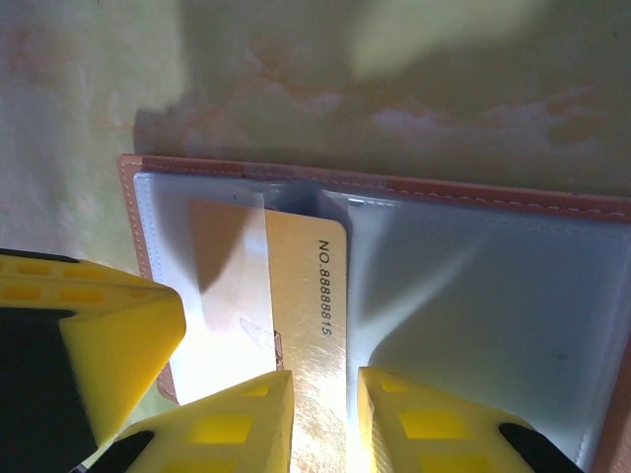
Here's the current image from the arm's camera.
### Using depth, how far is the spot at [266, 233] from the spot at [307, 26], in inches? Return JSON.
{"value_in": 2.0}

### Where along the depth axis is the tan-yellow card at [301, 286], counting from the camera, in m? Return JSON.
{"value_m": 0.106}

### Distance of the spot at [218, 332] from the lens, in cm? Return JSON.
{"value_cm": 13.2}

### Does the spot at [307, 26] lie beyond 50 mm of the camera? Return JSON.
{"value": true}

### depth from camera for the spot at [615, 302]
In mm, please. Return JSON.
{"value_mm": 69}

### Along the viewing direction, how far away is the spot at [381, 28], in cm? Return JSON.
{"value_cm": 7.9}

